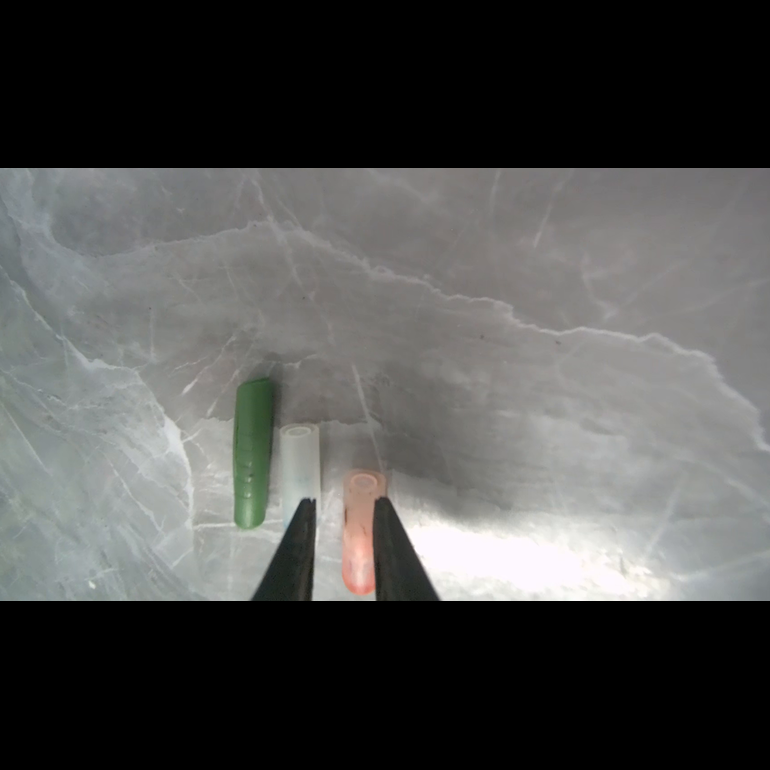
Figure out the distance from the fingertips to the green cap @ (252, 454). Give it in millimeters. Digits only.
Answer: 46
